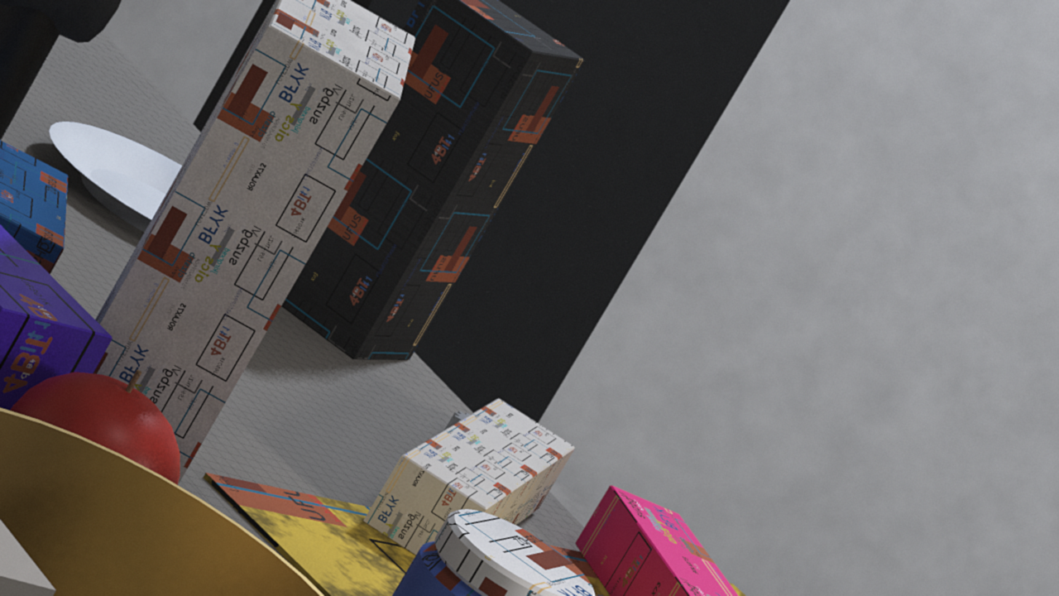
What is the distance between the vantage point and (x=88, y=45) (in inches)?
105.52

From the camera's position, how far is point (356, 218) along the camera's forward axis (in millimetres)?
2357

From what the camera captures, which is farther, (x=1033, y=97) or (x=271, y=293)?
(x=1033, y=97)

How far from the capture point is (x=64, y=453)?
160.6 cm

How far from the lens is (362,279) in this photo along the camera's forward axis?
92.71 inches

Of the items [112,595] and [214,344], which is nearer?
[112,595]

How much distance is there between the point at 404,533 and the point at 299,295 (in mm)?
311

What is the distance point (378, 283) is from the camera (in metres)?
2.351

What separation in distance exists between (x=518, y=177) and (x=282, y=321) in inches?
49.24

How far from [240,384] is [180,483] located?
19.7cm

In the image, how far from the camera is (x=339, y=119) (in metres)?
1.889

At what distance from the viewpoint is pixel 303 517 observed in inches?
80.76

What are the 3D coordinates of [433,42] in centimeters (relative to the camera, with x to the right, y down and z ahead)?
(-5.2, -13.7, 233.9)

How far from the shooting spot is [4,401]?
1861 mm

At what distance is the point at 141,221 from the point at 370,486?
0.268 meters

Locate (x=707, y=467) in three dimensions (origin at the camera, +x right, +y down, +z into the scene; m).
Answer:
(0.196, 0.186, 4.776)

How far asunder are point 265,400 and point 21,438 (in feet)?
1.995

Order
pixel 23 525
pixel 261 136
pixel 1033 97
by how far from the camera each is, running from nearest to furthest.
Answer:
pixel 23 525, pixel 261 136, pixel 1033 97

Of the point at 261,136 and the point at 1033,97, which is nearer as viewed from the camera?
the point at 261,136

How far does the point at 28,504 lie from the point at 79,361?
0.270 metres

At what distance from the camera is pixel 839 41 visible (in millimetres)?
4684

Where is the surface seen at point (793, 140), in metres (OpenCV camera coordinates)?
(0.287, -0.171, 4.708)

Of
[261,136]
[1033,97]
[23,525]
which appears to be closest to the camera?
[23,525]
